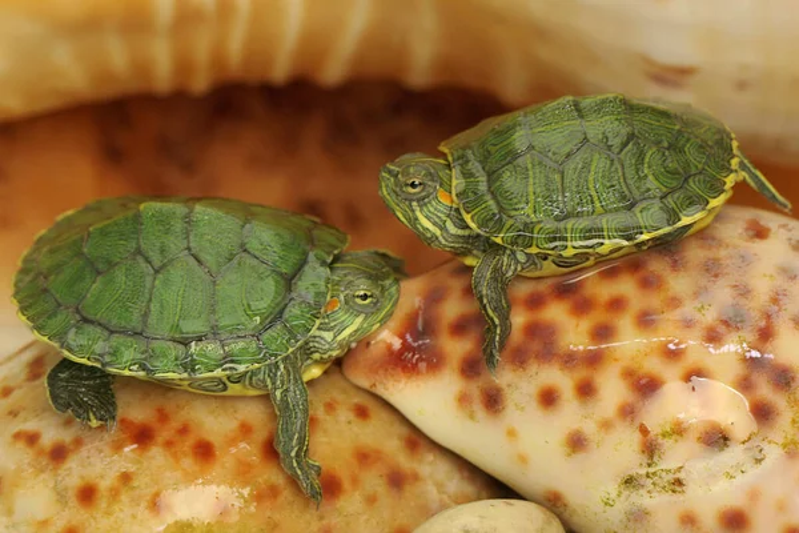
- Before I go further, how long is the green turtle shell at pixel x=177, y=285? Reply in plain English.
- The object referred to as the green turtle shell at pixel x=177, y=285 is roughly 0.039 meters long.
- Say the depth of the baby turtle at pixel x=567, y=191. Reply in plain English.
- The baby turtle at pixel x=567, y=191 lies at roughly 0.158 meters from the camera.
